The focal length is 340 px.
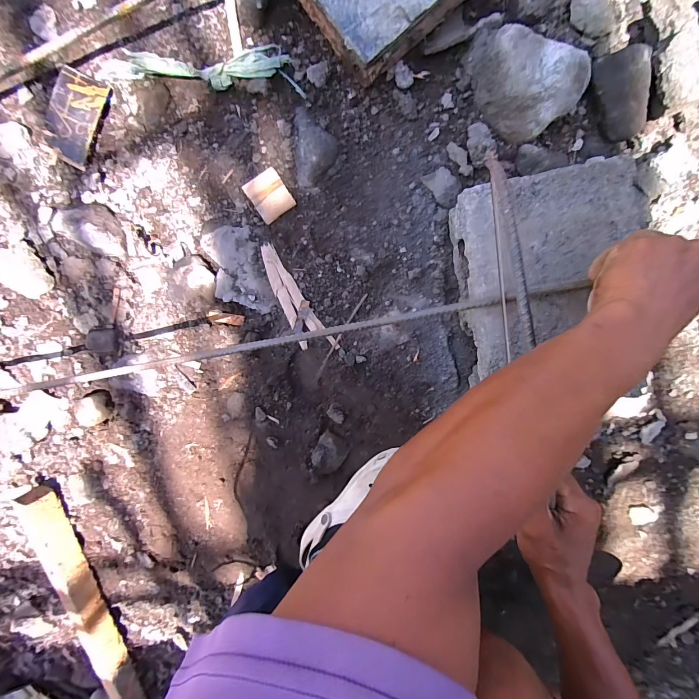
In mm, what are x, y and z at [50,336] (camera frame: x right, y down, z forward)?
(-474, -20, 540)

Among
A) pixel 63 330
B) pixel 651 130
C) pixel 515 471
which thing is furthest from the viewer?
pixel 63 330

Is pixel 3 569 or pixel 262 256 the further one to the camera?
pixel 3 569

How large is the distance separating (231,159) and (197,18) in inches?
7.88

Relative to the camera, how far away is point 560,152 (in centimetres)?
47.2

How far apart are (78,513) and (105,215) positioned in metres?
0.516

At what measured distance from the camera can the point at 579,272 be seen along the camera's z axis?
376mm

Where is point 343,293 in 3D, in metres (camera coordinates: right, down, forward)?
(-0.009, -0.087, 0.524)

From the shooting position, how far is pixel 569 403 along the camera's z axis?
0.207 meters

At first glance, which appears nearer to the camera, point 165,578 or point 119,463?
point 119,463

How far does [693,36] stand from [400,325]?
0.467 meters

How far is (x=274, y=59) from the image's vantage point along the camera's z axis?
19.08 inches

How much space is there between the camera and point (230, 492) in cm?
56.1

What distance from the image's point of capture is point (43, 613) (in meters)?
0.767

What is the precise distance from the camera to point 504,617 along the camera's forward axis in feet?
2.109

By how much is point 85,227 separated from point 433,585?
0.618 meters

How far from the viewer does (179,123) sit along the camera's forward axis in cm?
50.8

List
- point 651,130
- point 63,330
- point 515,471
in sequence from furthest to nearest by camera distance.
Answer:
1. point 63,330
2. point 651,130
3. point 515,471

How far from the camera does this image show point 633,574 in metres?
0.597

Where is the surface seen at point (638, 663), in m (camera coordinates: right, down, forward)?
(0.562, 0.610, 0.662)

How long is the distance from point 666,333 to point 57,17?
0.824 metres

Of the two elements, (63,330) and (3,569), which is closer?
(63,330)

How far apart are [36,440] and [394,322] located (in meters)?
0.628
